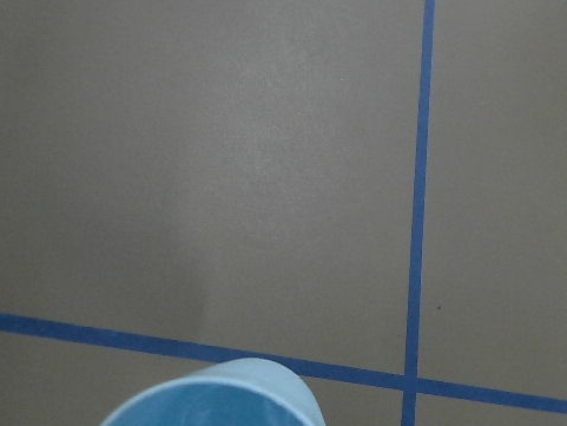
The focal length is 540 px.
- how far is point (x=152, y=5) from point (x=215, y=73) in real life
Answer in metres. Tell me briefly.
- The direct distance between point (x=215, y=73) and point (x=152, y=5) works out to 0.070 m.
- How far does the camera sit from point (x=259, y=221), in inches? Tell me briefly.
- From where the picture was taken, point (x=259, y=221) is about 15.4 in away.
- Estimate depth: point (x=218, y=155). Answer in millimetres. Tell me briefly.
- The z-distance from the camera to point (x=218, y=155) is 396 mm.
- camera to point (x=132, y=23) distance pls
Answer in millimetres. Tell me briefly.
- Relative to the camera, point (x=132, y=23) sits at a depth of 404 mm.
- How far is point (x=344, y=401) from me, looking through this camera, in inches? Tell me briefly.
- The camera is separated from point (x=344, y=401) by 14.7 in.
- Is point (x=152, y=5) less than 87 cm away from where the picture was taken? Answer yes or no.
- Yes
